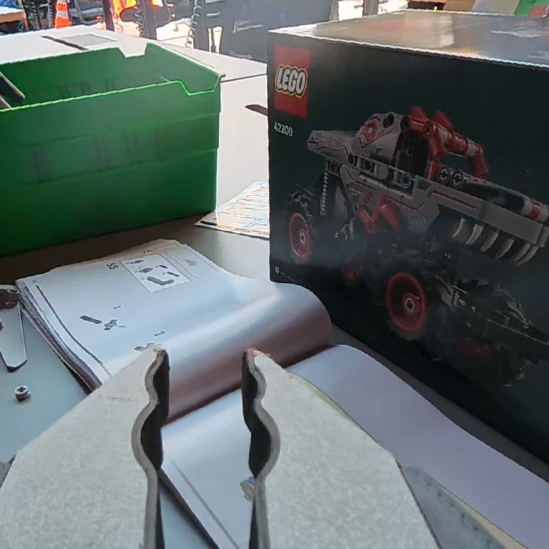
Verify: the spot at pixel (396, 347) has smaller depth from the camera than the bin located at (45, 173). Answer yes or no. yes
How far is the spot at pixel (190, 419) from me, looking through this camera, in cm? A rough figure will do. 26 cm
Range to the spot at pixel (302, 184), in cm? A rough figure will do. 33 cm
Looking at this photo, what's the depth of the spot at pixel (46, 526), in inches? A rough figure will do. 3 in
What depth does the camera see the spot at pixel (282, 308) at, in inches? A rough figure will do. 12 in
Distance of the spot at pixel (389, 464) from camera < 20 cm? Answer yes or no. yes
